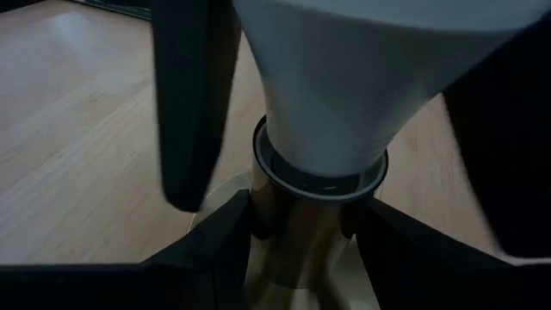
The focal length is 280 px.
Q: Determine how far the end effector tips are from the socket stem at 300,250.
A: The socket stem at 300,250 is 20 mm away.
